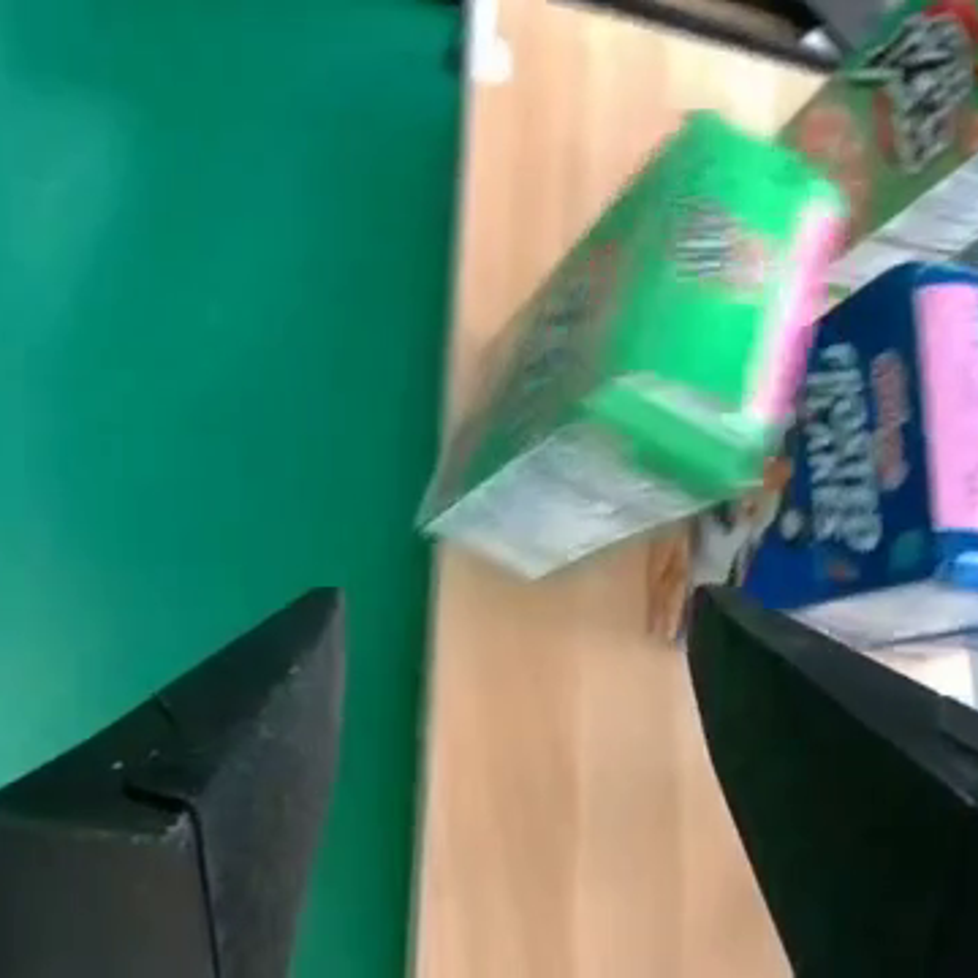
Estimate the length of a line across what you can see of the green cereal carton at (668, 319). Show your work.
Physical size ≈ 11.2 cm
Endpoints: (555, 568), (752, 138)
Size in the image = √((752 - 555)² + (568 - 138)²) = 473 px
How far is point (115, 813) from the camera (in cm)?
5.8
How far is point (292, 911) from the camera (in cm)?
8.4
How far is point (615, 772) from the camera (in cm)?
26.5
